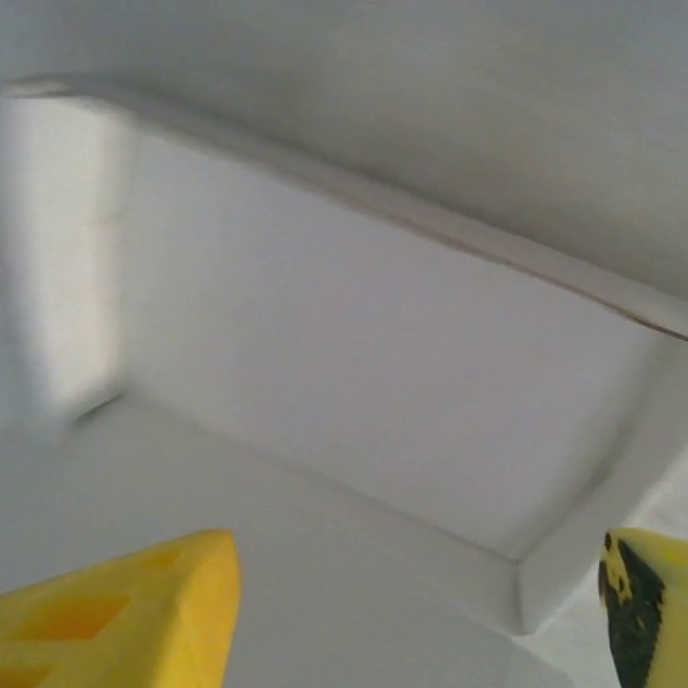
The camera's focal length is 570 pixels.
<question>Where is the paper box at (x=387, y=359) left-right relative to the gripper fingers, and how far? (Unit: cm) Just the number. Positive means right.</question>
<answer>-0.9</answer>
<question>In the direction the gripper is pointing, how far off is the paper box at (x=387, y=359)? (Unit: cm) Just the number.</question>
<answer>10.5</answer>
